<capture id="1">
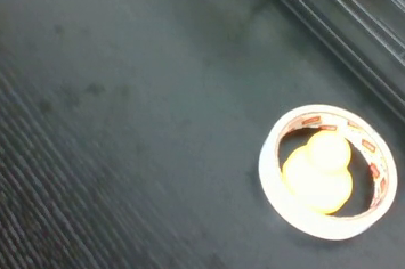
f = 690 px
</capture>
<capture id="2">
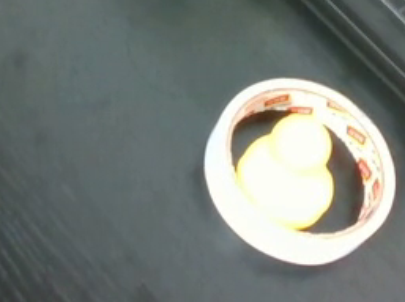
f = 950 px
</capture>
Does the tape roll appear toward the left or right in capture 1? Right
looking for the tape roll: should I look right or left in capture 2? Right
